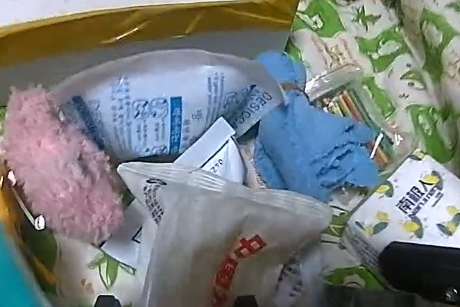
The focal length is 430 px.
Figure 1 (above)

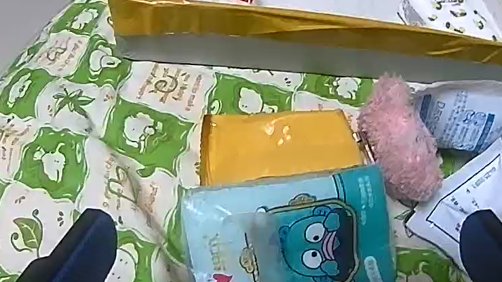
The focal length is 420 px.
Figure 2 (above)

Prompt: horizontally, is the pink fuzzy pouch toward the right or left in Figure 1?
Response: Left

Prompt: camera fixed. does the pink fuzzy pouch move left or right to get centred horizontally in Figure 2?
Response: Left

